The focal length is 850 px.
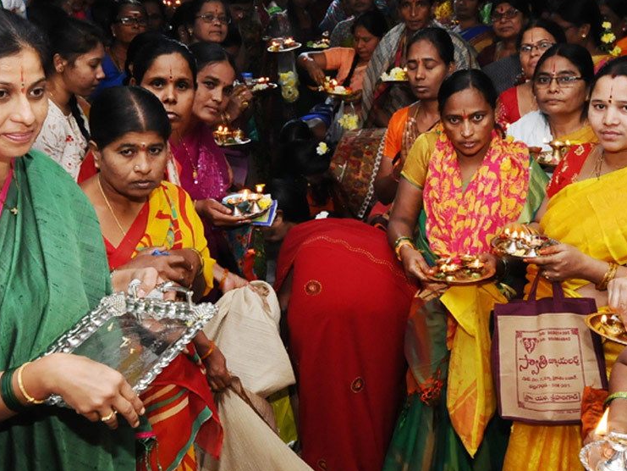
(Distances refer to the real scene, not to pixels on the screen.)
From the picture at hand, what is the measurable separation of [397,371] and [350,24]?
542 cm

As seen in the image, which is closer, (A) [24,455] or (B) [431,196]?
(A) [24,455]

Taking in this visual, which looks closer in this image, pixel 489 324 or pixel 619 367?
pixel 619 367

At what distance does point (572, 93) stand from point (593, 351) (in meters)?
1.50

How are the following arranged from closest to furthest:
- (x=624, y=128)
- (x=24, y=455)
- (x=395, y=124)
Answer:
(x=24, y=455) → (x=624, y=128) → (x=395, y=124)

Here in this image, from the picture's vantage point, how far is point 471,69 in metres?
3.55

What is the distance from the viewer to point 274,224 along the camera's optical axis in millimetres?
4752

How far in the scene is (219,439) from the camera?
2.79 m

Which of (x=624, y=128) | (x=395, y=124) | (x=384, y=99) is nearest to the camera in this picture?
(x=624, y=128)

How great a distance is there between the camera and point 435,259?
3.49 meters

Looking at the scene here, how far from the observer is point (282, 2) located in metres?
11.0

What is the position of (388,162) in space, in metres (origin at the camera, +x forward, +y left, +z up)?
(4.49, -0.40, 0.39)

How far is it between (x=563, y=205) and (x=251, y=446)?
1.44 metres

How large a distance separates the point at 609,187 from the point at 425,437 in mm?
1188

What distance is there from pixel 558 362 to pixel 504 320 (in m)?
0.23

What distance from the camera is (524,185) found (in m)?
3.48

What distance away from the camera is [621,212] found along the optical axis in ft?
9.71

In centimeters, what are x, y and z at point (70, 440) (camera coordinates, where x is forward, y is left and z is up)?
(216, 62, -52)

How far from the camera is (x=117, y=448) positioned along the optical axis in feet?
7.27

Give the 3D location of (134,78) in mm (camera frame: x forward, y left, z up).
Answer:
(3940, 812, 715)

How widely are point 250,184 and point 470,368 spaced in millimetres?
2922

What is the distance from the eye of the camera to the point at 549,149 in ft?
12.5

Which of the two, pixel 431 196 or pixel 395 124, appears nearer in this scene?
pixel 431 196
